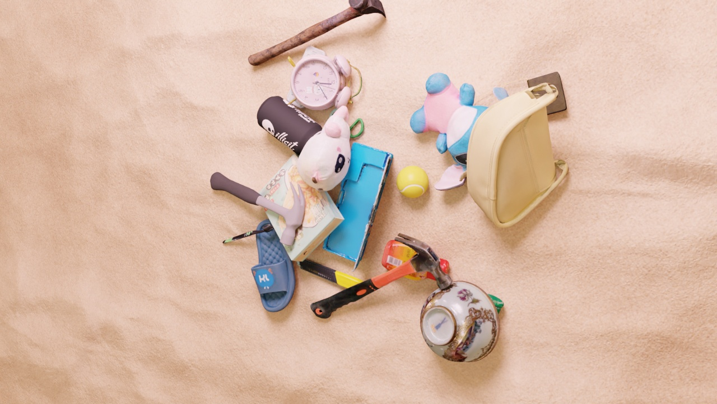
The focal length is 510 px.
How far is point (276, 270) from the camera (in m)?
1.14
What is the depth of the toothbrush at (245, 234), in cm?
119.2
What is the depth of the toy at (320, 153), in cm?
105.2
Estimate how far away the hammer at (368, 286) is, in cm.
107.3
